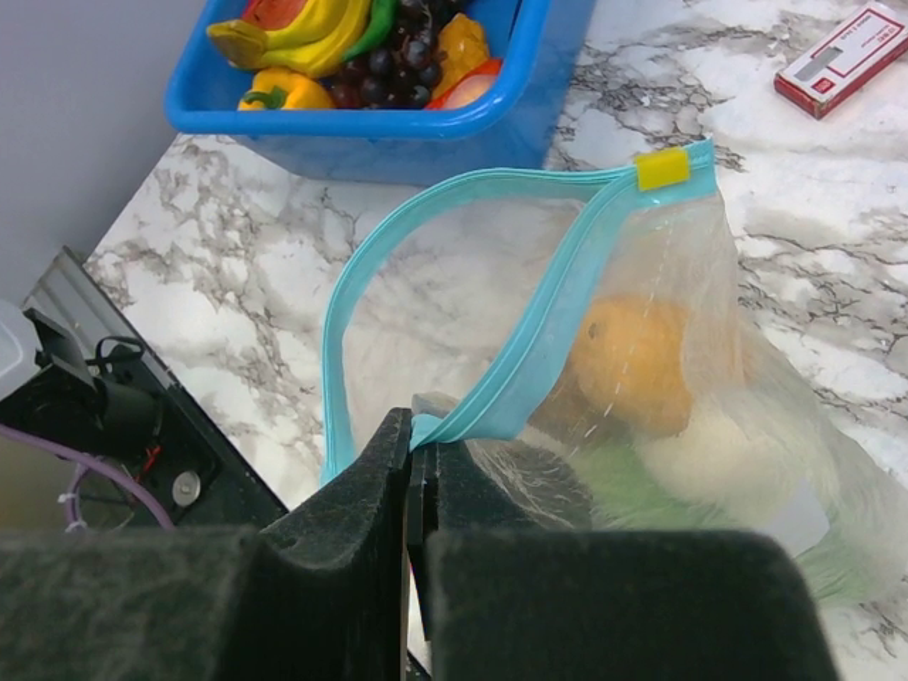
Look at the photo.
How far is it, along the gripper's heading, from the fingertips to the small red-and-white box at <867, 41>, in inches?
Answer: 11.6
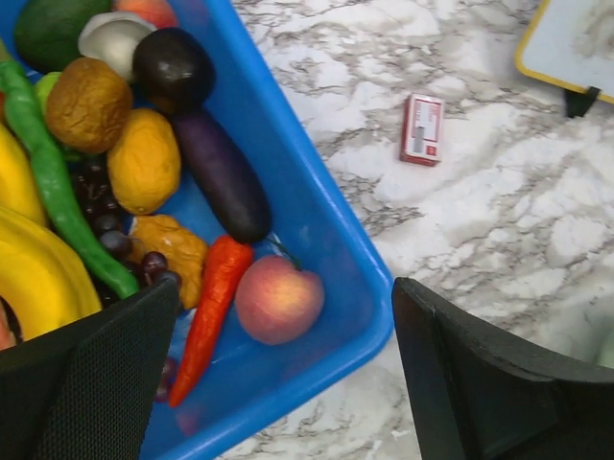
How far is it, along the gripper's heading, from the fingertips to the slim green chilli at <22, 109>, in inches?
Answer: 7.3
